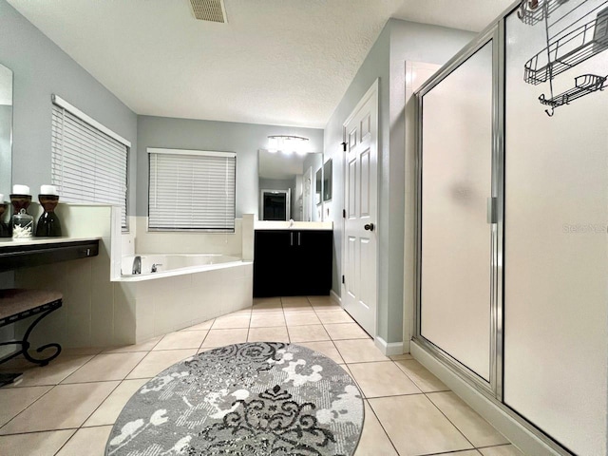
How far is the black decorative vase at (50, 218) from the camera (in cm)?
166.0
